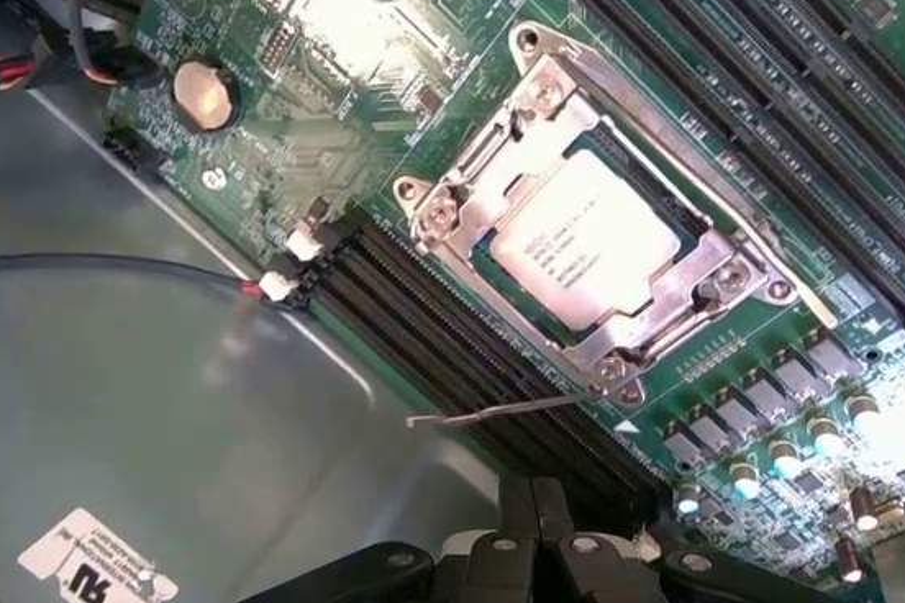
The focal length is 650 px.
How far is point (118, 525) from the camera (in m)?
0.154
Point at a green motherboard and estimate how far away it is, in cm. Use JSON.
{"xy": [336, 18], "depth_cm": 18.0}
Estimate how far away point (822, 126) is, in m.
0.154
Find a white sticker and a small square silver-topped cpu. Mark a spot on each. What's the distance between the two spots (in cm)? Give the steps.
White sticker: pixel (95, 577), depth ~ 14.4 cm
Small square silver-topped cpu: pixel (589, 241), depth ~ 18.0 cm
Difference in the image plane ~ 14.2 cm
Depth difference = 18.0 - 14.4 = 3.6 cm
Straight-line distance = sqrt(difference in the image plane**2 + depth difference**2) = sqrt(14.2**2 + 3.6**2) = 14.6 cm
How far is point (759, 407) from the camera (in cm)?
19.5
